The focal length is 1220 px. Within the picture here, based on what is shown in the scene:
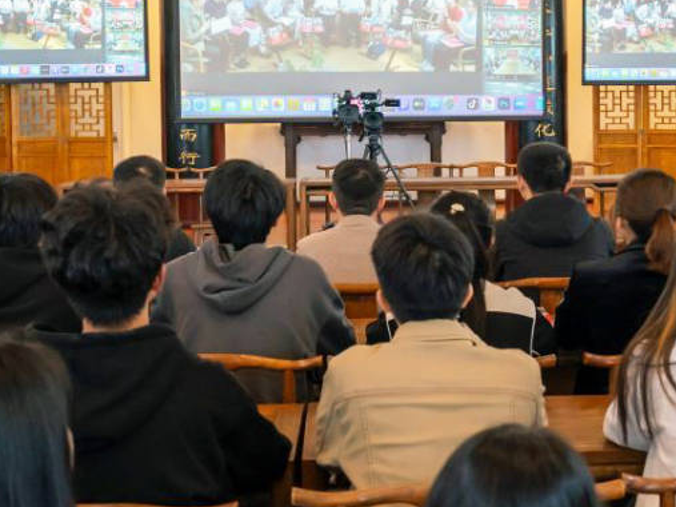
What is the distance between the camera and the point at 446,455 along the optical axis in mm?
2068

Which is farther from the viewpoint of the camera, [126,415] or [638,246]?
[638,246]

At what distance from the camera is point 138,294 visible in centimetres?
223

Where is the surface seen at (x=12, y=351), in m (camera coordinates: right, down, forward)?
(-0.30, 0.09, 1.19)

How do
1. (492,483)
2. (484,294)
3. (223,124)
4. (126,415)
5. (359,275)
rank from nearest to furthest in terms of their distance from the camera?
1. (492,483)
2. (126,415)
3. (484,294)
4. (359,275)
5. (223,124)

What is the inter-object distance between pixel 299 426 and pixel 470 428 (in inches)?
21.8

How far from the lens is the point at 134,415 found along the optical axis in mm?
2026

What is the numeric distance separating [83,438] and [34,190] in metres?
1.36

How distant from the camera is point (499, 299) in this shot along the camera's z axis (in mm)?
3004

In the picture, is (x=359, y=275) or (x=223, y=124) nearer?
(x=359, y=275)

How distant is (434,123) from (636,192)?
612cm

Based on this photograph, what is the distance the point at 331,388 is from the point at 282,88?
6.92 metres

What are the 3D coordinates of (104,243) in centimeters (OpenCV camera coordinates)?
(-40, -2, 218)

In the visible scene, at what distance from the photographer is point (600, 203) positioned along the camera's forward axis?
26.5ft

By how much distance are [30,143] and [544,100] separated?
4.04m

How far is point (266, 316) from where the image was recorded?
3019 mm

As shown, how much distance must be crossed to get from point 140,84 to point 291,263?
691 cm

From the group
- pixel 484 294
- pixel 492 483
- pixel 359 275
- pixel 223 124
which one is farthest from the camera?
pixel 223 124

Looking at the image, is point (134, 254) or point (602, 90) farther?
point (602, 90)

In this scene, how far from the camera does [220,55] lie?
8867 mm

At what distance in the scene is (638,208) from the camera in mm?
3196

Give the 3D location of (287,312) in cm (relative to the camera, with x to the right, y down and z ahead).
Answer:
(-12, 14, 302)

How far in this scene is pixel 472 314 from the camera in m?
2.80
